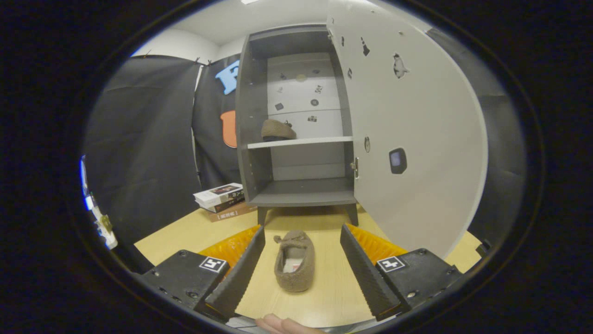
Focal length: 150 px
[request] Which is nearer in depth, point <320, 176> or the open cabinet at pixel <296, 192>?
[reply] the open cabinet at pixel <296, 192>
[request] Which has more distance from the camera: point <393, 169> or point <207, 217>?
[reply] point <207, 217>
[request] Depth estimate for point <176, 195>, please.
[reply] roughly 73.2 centimeters
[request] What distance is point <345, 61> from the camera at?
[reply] roughly 31.2 centimeters
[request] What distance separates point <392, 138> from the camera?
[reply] roughly 19.2 centimeters
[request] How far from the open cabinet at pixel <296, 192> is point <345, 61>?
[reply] roughly 52.1 centimeters
